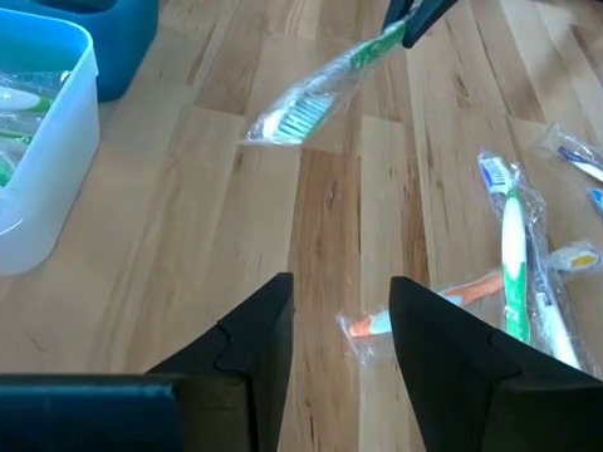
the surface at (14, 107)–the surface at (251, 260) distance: 14.7 cm
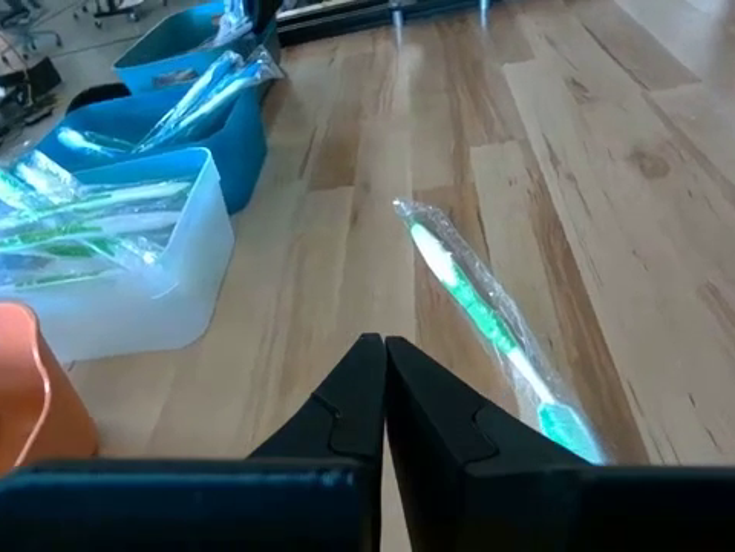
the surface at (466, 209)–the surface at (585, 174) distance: 8.4 cm
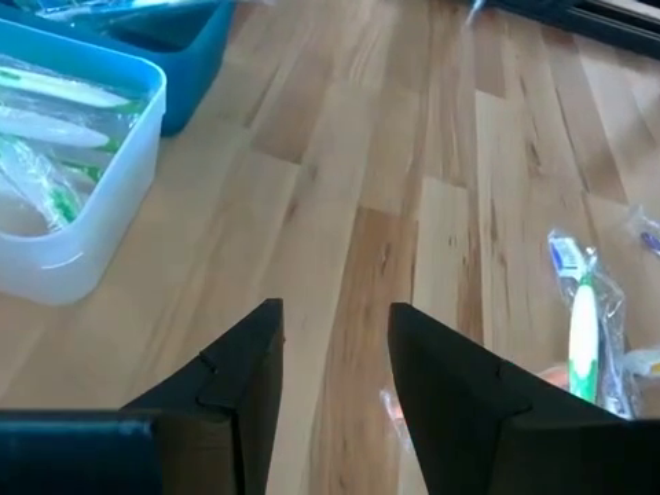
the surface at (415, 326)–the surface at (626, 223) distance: 36.1 cm
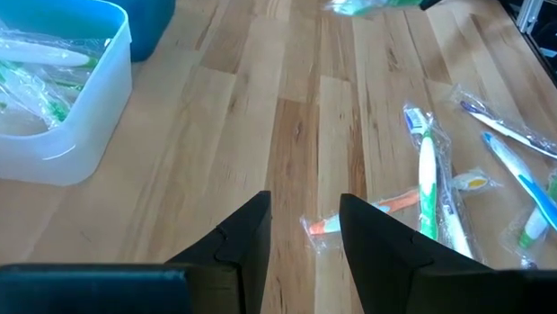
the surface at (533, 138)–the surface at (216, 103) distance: 36.9 cm
